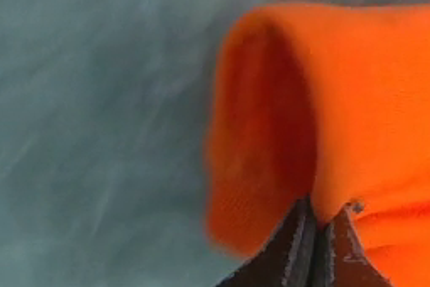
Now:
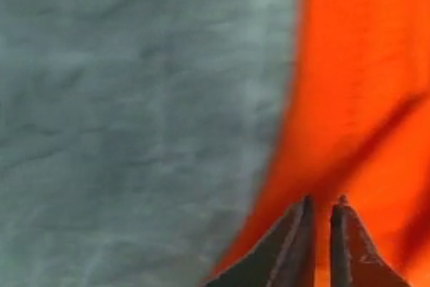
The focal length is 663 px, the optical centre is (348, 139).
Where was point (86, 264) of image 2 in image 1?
[96, 203]
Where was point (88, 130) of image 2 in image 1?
[74, 42]
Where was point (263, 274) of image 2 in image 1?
on the gripper
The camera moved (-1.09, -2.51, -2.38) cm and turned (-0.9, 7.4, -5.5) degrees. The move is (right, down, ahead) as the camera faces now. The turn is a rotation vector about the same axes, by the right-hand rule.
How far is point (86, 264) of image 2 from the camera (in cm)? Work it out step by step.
Same point in image 1: (96, 203)
Lens distortion: small
With the camera's turn undone = (96, 203) rotated by (0.9, -7.4, 5.5) degrees = (-12, 166)
Shift in x = -12 − 86 = -98 px
Pixels from centre = -12 − 348 = -360 px
Depth = (focal length × move right − pixels from centre × move ahead) / shift = (663 × (-1.09) − (-360) × (-2.38)) / (-98) = (-722.67 − 856.8) / (-98) = -1579.47 / (-98) = 16.1 cm
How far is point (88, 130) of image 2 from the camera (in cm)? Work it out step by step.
Same point in image 1: (74, 42)
Lens distortion: small
With the camera's turn undone = (74, 42) rotated by (0.9, -7.4, 5.5) degrees = (-21, -7)
Shift in y = -7 − 130 = -137 px
Pixels from centre = -7 − 139 = -146 px
Depth = (focal length × move down − pixels from centre × move ahead) / shift = (663 × (-2.51) − (-146) × (-2.38)) / (-137) = (-1664.13 − 347.48) / (-137) = -2011.61 / (-137) = 14.7 cm
